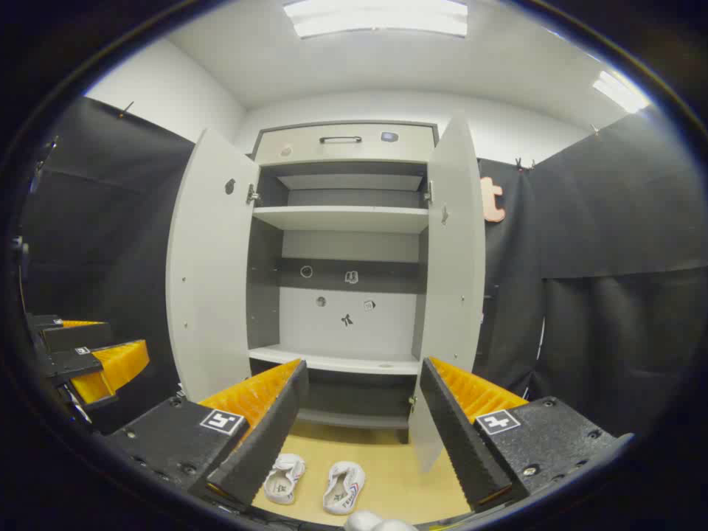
The range from the camera to the dark handle at (341, 138) is 57.0 cm.
The vector from the dark handle at (341, 138) to the shoe cabinet at (343, 294) has a length of 58.3 cm.
In camera coordinates, the shoe cabinet at (343, 294) has a depth of 83.0 cm.
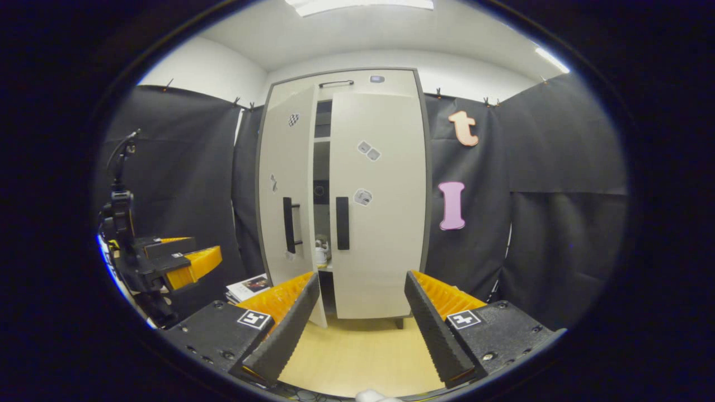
The range from the camera to the shoe at (321, 252) is 53.1 cm.
The vector from the point at (272, 315) to the shoe at (321, 252) has a length of 47.6 cm.
In camera coordinates, the point at (441, 297) has a depth of 9.1 cm.
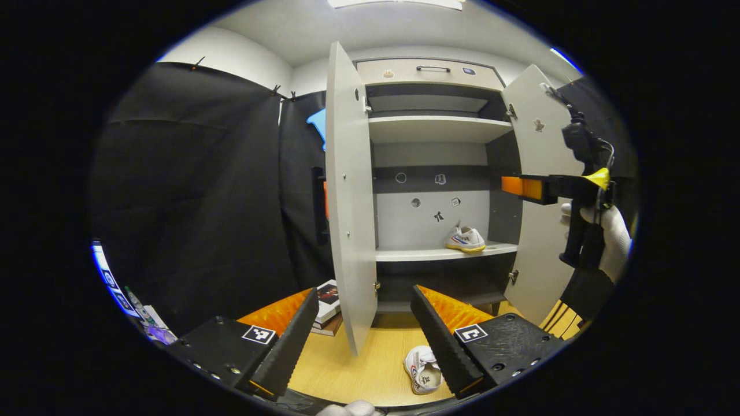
The range from the camera to the point at (343, 289) is 24.5 cm.
The vector from the shoe cabinet at (439, 130) to the white shoe at (465, 238) has a length of 37.5 cm.
In camera coordinates, the white shoe at (465, 238) has a depth of 43.3 cm.
